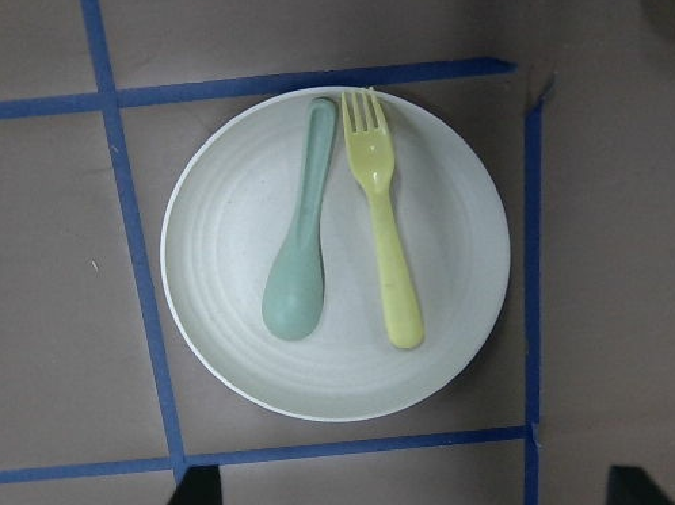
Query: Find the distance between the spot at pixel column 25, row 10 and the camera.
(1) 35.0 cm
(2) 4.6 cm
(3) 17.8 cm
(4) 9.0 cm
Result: 1
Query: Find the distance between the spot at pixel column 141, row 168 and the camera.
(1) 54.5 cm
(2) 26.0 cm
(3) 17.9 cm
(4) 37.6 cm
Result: 4
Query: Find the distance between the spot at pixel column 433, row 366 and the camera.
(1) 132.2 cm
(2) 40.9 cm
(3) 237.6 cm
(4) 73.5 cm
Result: 2
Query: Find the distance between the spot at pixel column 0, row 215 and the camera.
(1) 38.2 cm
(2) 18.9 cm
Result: 1
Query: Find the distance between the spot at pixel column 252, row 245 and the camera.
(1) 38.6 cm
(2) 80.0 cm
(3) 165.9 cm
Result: 1
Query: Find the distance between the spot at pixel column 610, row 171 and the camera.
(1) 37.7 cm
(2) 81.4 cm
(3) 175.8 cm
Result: 1
